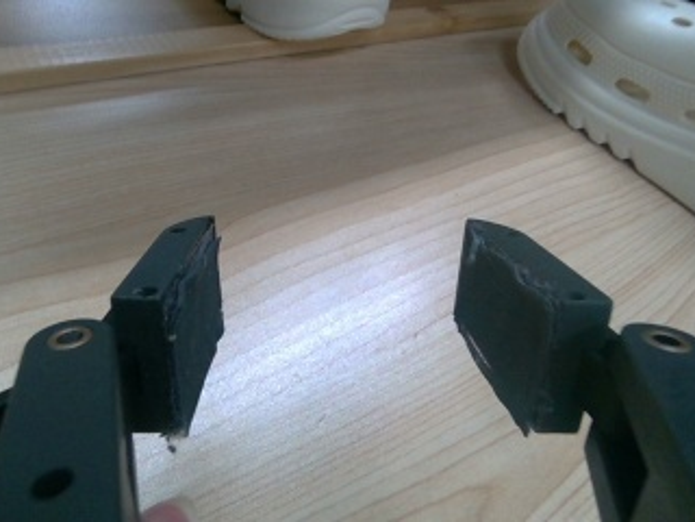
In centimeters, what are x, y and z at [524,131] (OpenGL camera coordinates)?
(10.2, 7.5, -28.1)

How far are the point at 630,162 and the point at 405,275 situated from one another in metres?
0.186

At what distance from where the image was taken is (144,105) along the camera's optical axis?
0.693ft

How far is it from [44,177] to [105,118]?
4.2 cm

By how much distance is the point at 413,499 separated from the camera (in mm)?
143

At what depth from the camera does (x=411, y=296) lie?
188 millimetres

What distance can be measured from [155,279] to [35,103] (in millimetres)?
172

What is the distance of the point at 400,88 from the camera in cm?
27.5

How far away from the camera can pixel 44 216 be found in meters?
0.164

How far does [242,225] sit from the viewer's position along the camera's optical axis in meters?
0.186

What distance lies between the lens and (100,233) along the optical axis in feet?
0.544

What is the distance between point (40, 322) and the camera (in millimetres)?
141

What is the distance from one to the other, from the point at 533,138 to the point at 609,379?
230mm

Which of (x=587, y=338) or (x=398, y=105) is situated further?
(x=398, y=105)

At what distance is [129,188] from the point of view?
18.1 centimetres

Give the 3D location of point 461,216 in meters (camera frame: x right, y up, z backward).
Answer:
(0.052, 0.021, -0.224)

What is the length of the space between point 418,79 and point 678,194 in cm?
15.9

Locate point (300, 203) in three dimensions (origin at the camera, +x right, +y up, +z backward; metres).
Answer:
(-0.020, 0.025, -0.202)

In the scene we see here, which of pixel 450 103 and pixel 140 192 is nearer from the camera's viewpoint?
pixel 140 192

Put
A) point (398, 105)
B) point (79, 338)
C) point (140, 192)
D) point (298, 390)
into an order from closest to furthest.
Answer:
point (79, 338) < point (298, 390) < point (140, 192) < point (398, 105)

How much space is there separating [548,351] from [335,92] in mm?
209

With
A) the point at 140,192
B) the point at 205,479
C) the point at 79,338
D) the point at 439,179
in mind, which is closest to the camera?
the point at 79,338

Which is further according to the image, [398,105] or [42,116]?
[398,105]
